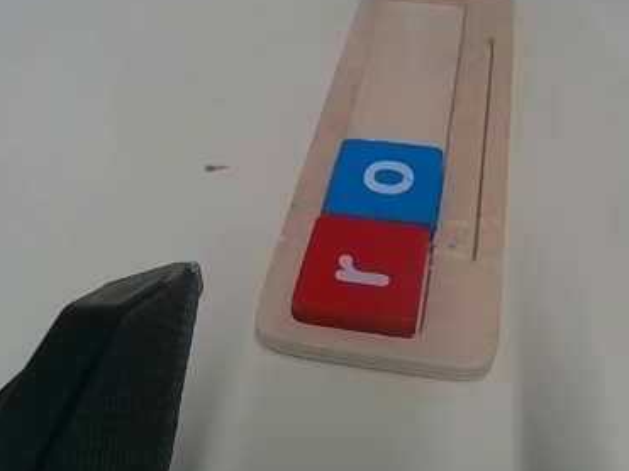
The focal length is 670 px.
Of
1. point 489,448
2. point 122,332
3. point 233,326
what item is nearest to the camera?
point 122,332

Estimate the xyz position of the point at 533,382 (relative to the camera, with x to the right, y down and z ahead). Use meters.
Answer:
(0.050, 0.034, 0.151)

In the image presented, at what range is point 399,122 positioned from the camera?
201 mm

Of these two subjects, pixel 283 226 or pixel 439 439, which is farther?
pixel 283 226

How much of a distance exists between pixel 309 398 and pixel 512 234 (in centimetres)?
7.1

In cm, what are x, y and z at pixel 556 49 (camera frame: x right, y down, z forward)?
(8.6, -6.6, 23.0)

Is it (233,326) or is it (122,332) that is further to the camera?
(233,326)

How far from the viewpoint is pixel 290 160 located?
0.667 ft

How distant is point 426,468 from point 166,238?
3.64 inches

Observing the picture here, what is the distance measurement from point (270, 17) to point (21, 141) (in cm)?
9.9

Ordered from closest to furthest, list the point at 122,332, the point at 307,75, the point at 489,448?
the point at 122,332, the point at 489,448, the point at 307,75

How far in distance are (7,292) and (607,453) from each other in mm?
150

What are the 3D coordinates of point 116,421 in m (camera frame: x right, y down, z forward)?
(-0.021, 0.020, 0.074)

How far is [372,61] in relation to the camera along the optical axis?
221 mm

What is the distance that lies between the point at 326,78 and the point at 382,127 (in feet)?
0.127

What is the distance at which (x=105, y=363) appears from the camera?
0.072 metres

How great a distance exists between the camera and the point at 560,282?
0.168m

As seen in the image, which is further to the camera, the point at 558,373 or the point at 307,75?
the point at 307,75

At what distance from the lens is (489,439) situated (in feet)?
0.469

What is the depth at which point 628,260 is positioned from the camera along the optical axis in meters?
0.170

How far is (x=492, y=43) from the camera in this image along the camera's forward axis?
0.223 m

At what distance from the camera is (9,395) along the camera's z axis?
0.068 m

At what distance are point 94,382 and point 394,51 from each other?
17.9 centimetres
